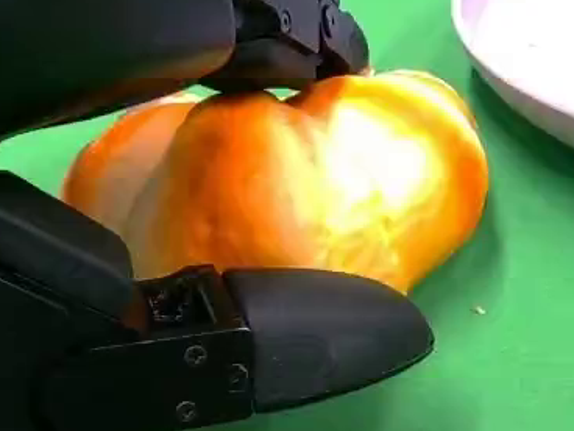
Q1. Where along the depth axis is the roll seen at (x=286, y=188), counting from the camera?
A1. roughly 0.112 m

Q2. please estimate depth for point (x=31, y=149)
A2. roughly 0.249 m

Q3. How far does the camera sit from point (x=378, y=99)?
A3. roughly 0.134 m

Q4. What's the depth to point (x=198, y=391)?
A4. roughly 0.083 m

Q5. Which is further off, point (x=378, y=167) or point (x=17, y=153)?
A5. point (x=17, y=153)

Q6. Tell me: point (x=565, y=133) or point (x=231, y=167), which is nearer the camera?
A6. point (x=231, y=167)

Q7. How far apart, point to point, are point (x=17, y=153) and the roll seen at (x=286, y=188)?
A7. roughly 0.176 m

